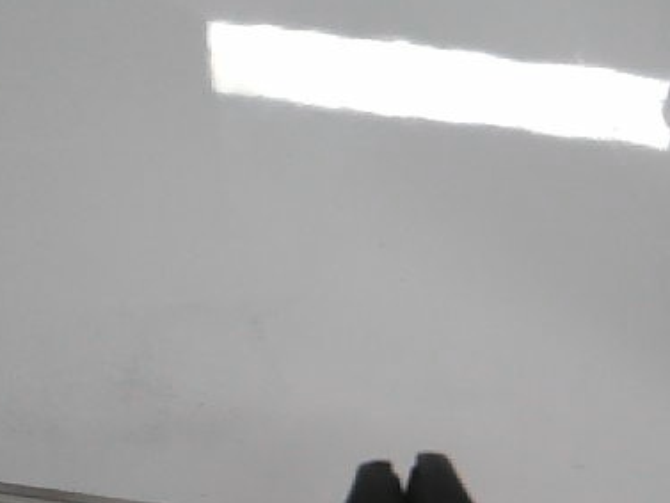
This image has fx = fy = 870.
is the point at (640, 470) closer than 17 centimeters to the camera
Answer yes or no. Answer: no
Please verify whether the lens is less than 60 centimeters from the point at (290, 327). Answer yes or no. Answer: yes
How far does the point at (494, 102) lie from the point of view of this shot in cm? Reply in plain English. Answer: The range from the camera to the point at (494, 102) is 27.8 centimeters.
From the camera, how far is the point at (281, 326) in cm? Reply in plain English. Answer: The range from the camera to the point at (281, 326) is 25.5 centimeters.
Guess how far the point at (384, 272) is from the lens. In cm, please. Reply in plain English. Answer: From the viewpoint of this photo, the point at (384, 272) is 26.0 centimeters away.
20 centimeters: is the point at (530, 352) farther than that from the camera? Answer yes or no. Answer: yes
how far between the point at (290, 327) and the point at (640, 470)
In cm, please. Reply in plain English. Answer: Measured point to point, the point at (290, 327) and the point at (640, 470) are 10.8 centimeters apart.
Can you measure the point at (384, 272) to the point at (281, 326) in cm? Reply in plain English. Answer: The distance separating the point at (384, 272) and the point at (281, 326) is roughly 3.4 centimeters.
